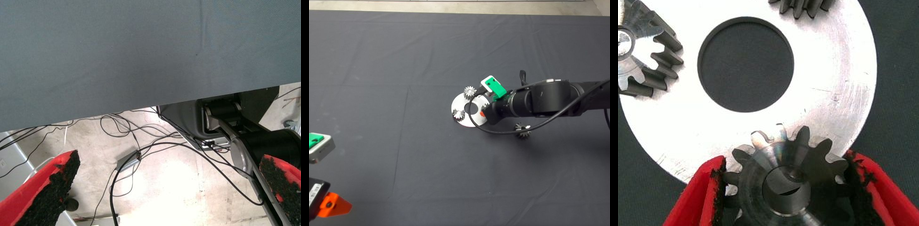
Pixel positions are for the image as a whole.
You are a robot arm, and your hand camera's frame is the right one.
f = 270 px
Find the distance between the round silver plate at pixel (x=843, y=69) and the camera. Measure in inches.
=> about 5.7 inches
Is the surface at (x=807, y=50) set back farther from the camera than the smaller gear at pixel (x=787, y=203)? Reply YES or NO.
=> YES
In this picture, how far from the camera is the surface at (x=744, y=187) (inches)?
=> about 3.4 inches
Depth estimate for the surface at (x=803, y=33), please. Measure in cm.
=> about 14.4 centimeters
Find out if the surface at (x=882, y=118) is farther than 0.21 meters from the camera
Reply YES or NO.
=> NO
